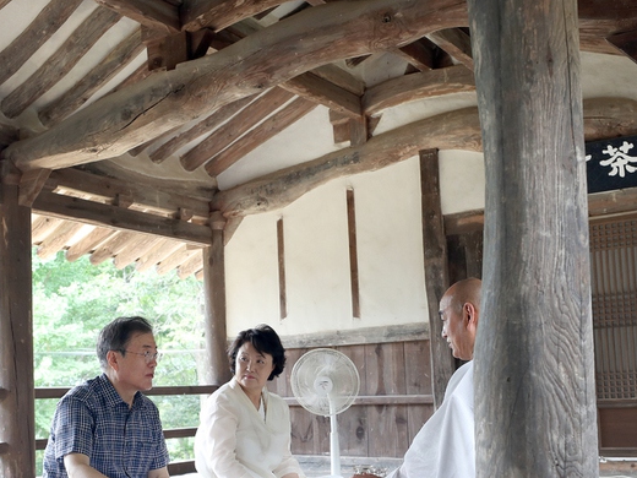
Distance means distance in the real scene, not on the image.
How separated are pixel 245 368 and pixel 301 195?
4741mm

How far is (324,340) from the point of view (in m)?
8.52

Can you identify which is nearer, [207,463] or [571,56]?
[571,56]

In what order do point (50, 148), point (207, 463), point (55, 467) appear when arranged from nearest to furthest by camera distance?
point (55, 467), point (207, 463), point (50, 148)

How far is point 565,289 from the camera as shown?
2.02m

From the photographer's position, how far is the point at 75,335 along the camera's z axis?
1802cm

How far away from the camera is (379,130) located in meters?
8.11

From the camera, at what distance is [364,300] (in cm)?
830

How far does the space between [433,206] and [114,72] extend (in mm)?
3064

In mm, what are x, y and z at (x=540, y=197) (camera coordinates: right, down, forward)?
(535, -98, 2039)

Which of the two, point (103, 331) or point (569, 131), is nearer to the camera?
point (569, 131)

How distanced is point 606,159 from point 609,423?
2129 millimetres

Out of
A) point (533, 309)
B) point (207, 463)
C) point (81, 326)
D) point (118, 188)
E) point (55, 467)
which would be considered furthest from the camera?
point (81, 326)

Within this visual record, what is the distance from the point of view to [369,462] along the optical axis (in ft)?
25.8

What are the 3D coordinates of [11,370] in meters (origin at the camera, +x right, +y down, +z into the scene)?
(-2.43, 1.04, 6.56)

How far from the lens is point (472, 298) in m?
2.97

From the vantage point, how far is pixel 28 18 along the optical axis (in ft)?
20.7

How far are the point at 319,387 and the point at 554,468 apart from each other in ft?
9.33

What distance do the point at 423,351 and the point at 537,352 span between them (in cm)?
594

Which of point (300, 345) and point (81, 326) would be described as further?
point (81, 326)

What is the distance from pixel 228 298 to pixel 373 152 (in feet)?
8.17

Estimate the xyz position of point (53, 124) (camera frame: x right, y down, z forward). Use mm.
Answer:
(-2245, -966, 7139)

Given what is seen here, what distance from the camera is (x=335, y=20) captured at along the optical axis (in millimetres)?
5143
